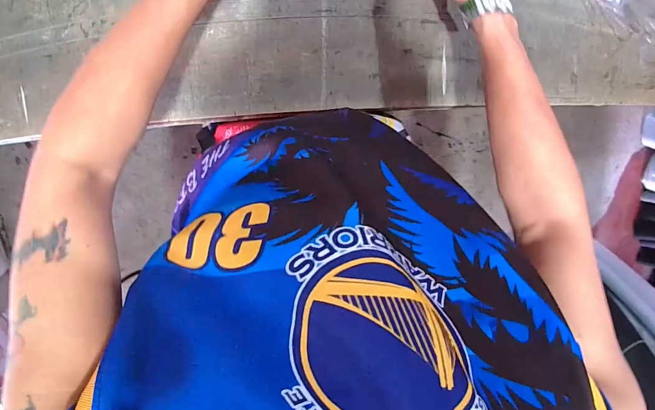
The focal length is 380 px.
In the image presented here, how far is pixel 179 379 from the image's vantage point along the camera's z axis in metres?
0.16

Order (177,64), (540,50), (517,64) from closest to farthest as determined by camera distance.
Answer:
(517,64) → (177,64) → (540,50)

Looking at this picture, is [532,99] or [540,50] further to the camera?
[540,50]

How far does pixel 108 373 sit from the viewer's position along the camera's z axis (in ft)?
0.51

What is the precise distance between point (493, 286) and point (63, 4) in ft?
1.83

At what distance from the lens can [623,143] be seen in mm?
1544

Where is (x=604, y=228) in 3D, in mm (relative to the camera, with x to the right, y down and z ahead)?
(1680, 211, 1876)

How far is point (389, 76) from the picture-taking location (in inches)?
18.66

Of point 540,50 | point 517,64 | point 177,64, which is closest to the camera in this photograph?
point 517,64

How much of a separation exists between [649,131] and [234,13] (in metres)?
2.14

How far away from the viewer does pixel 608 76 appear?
0.53 meters

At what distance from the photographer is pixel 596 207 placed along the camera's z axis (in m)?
1.73

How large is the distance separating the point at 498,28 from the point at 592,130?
1.61 m

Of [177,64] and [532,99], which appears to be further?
[177,64]

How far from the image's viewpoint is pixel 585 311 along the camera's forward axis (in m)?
0.25

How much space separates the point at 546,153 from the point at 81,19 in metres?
0.56

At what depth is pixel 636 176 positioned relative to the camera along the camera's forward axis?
5.590ft

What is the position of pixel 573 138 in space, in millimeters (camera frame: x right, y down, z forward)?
(1141, -269, 1481)

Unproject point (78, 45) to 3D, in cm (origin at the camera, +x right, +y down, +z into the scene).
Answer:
(-32.0, -18.8, 37.6)

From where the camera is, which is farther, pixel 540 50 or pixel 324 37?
pixel 540 50

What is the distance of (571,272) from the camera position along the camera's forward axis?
27.0cm

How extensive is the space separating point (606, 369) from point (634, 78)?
62.9 centimetres

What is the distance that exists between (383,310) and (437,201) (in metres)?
0.14
